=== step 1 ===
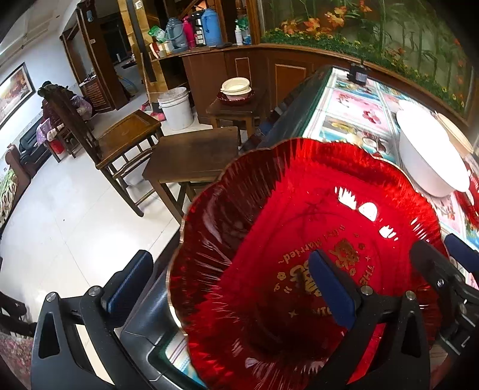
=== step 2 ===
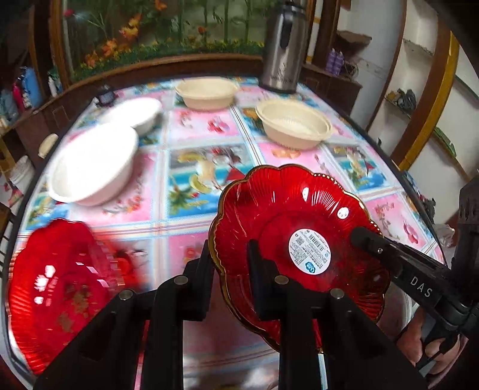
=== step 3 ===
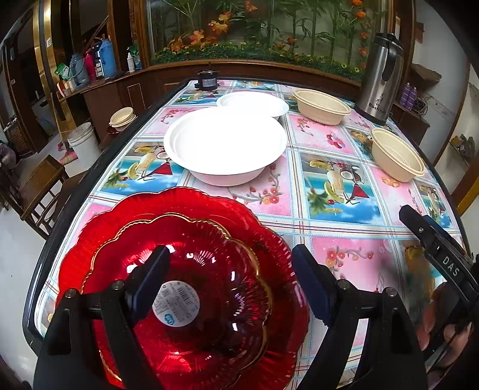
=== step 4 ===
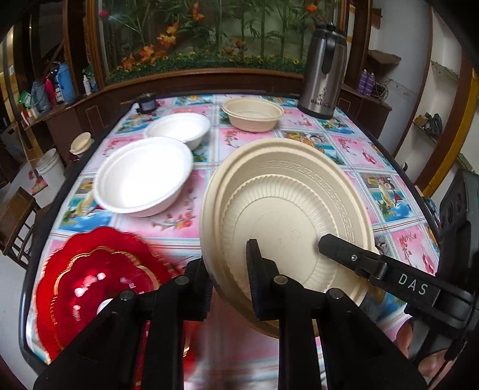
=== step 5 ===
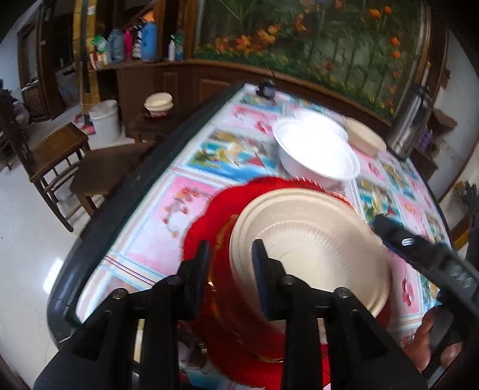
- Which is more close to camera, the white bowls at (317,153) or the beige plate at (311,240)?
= beige plate
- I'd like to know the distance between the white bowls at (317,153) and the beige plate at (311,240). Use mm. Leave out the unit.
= 199
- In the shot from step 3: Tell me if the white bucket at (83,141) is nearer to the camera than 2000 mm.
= Yes
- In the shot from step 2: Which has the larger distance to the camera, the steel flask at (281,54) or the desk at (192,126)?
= steel flask
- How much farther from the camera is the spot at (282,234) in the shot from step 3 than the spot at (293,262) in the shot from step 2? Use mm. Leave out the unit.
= 47
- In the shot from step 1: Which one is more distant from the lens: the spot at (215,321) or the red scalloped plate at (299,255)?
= red scalloped plate at (299,255)
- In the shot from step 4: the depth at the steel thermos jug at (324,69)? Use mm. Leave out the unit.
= 353
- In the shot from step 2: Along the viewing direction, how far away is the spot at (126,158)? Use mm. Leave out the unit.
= 188
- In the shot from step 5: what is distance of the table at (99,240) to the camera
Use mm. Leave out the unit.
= 154
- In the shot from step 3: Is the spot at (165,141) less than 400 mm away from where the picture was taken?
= Yes
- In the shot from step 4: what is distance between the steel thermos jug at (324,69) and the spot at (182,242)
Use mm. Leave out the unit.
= 516
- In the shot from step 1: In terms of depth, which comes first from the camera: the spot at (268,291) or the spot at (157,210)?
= spot at (268,291)
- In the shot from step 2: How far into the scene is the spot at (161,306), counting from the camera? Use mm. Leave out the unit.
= 59
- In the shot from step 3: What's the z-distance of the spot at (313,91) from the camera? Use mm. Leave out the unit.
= 392
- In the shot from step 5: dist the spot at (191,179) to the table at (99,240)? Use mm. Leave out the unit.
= 137
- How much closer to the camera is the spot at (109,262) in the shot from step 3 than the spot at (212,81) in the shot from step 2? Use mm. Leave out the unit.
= 265
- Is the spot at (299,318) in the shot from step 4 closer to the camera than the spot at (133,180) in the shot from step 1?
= Yes
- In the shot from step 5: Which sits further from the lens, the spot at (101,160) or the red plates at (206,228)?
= spot at (101,160)
